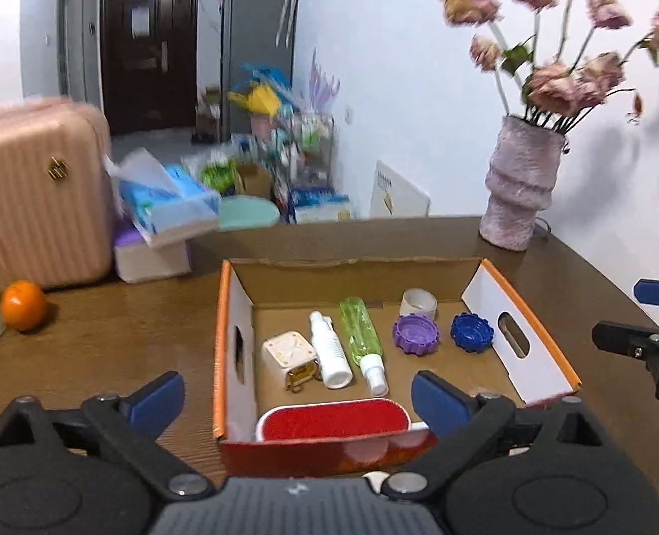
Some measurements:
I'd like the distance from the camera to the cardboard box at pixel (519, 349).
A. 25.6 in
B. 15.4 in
B. 15.4 in

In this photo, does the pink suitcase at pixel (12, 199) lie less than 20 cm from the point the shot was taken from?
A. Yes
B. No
B. No

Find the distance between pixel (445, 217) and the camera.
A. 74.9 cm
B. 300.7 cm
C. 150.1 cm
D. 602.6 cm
A. 74.9 cm

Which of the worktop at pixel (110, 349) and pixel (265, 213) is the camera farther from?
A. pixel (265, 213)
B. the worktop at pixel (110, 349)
A. pixel (265, 213)

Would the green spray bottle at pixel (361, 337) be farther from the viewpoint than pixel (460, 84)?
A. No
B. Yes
A. No

